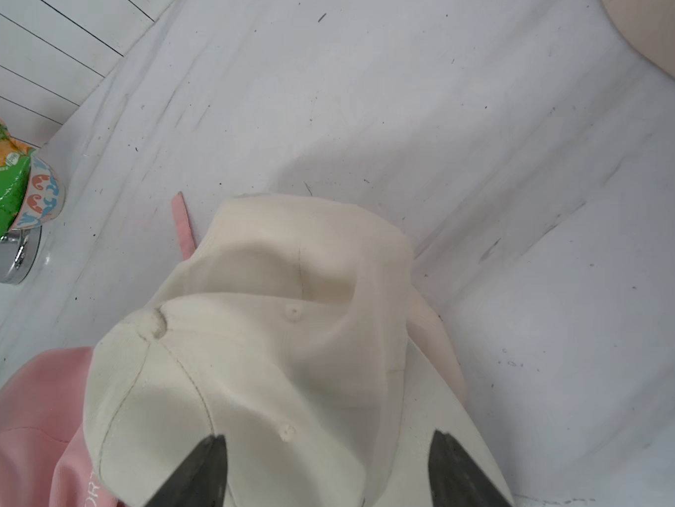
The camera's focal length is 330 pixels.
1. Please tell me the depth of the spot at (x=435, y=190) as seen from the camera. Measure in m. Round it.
0.23 m or so.
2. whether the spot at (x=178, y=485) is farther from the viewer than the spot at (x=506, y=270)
no
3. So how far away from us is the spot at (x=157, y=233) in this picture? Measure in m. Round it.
Maybe 0.37 m.
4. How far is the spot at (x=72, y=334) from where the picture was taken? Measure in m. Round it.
About 0.43 m from the camera.
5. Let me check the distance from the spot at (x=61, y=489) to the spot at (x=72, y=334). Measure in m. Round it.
That's roughly 0.28 m.
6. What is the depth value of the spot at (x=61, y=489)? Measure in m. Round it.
That's 0.21 m.
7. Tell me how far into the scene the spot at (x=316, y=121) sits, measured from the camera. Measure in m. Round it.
Its depth is about 0.29 m.
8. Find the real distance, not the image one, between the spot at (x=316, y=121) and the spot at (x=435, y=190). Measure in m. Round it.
They're about 0.12 m apart.
